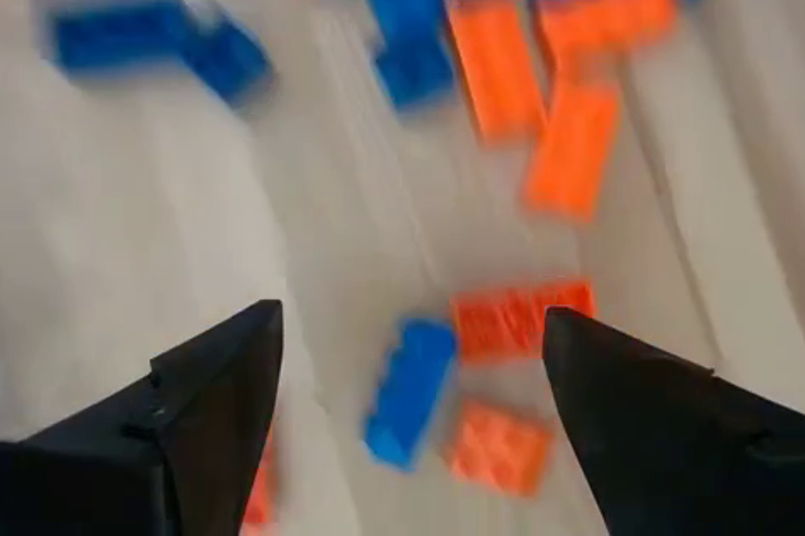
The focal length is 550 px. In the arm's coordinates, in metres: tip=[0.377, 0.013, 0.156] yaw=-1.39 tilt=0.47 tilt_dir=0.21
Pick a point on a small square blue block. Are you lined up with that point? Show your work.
Small square blue block: at (414, 68)
Going straight down, the gripper lands at: (399, 314)
Gap right in the image ≈ 0.007 m
Gap up in the image ≈ 0.115 m
Image right, in the arm's axes = (cos(yaw), sin(yaw)) = (cos(-1.39), sin(-1.39)) = (0.180, -0.984)
Image up, in the arm's axes = (-sin(yaw), cos(yaw)) = (0.984, 0.180)
Move = gap right × image right + gap up × image up = 0.007 × (0.180, -0.984) + 0.115 × (0.984, 0.180) = (0.114, 0.014) m
New position = tip + move = (0.377, 0.013) + (0.114, 0.014) = (0.491, 0.027) m
Distance to move = √(0.114² + 0.014²) = 0.115 m
Lined up (within 0.02 m)? 0.115 ≥ 0.02, so no
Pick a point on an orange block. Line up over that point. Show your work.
Orange block: at (501, 443)
Going straight down, the gripper lands at: (399, 314)
Gap right in the image ≈ 0.044 m
Gap up in the image ≈ -0.057 m
Image right, in the arm's axes = (cos(yaw), sin(yaw)) = (cos(-1.39), sin(-1.39)) = (0.180, -0.984)
Image up, in the arm's axes = (-sin(yaw), cos(yaw)) = (0.984, 0.180)
Move = gap right × image right + gap up × image up = 0.044 × (0.180, -0.984) + (-0.057) × (0.984, 0.180) = (-0.048, -0.054) m
New position = tip + move = (0.377, 0.013) + (-0.048, -0.054) = (0.329, -0.041) m
Distance to move = √((-0.048)² + (-0.054)²) = 0.072 m
Lined up before moving (within 0.02 m)? 0.072 ≥ 0.02, so no
